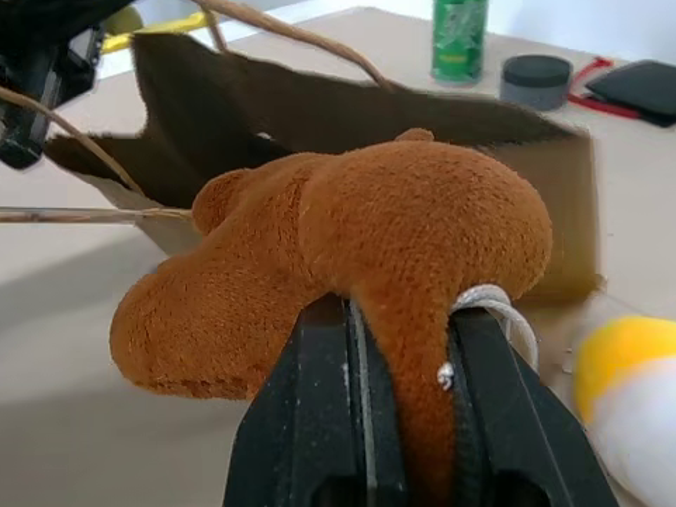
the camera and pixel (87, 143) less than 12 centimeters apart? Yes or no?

No.

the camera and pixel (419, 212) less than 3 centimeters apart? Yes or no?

No.

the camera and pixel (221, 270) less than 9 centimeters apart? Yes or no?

No.

